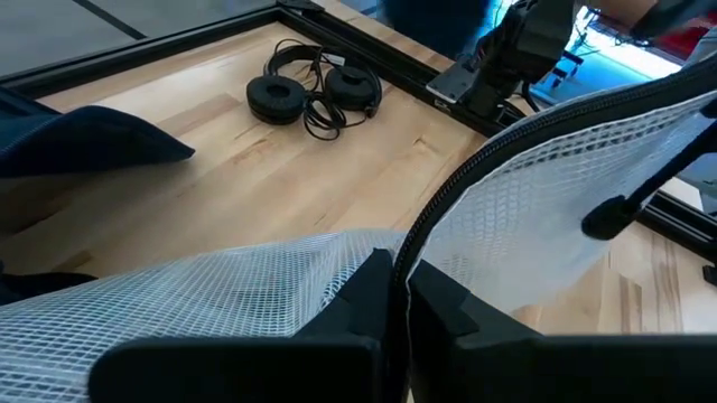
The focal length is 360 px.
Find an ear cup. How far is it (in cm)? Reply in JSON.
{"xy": [275, 93], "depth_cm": 43.7}
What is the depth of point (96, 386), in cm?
3.5
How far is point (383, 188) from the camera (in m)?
0.406
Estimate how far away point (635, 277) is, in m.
0.412
